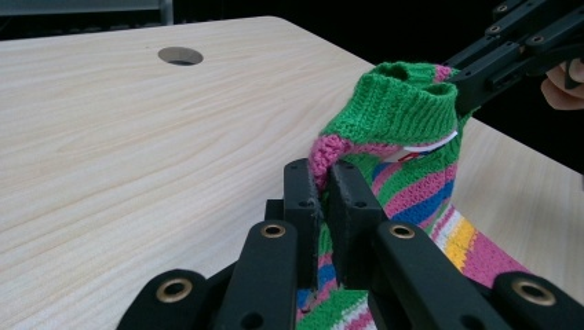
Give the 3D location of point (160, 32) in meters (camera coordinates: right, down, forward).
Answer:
(-0.170, -0.172, 0.384)

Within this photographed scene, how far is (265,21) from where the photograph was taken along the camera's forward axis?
49.9 cm

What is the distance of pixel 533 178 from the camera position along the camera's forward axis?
0.316 m

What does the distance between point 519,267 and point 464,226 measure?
0.043m

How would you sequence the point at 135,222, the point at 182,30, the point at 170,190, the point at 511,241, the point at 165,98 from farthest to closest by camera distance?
the point at 182,30
the point at 165,98
the point at 511,241
the point at 170,190
the point at 135,222

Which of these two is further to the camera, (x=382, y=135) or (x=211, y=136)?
(x=211, y=136)

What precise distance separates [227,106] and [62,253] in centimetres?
17.9

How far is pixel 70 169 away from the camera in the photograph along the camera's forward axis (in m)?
0.197

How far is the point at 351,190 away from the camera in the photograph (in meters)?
0.086

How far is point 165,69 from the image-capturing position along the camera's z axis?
1.042 ft

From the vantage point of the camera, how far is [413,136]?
134 mm

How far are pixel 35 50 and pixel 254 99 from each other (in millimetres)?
218

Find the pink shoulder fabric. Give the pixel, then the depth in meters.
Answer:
(327, 154), 0.109 meters

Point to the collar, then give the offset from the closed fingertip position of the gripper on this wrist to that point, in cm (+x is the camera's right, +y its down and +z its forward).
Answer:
(405, 103), offset (3.6, -3.2, 0.5)

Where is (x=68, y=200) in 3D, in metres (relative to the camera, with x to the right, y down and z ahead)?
(-0.137, 0.021, 0.181)

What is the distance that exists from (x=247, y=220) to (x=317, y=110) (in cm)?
16.5

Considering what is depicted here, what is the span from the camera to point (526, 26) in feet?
0.583

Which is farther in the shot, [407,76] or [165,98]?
[165,98]

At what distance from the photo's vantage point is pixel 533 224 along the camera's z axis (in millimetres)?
260
